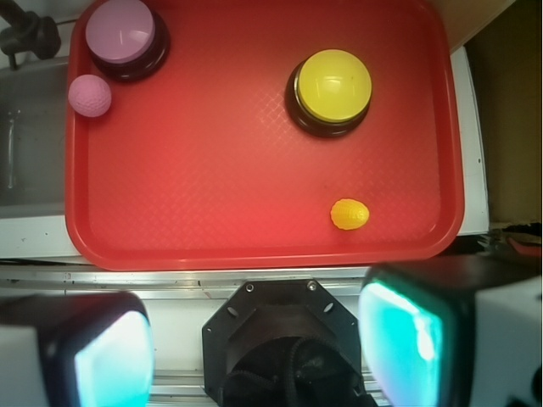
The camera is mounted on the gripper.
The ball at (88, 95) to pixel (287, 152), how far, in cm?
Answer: Approx. 20.4 cm.
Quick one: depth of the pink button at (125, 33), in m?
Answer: Approx. 0.263 m.
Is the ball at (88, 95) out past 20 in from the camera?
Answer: No.
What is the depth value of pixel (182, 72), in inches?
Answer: Approx. 11.6 in.
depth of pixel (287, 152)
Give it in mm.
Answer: Approx. 296 mm.
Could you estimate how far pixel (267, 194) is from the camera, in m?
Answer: Approx. 0.294 m.
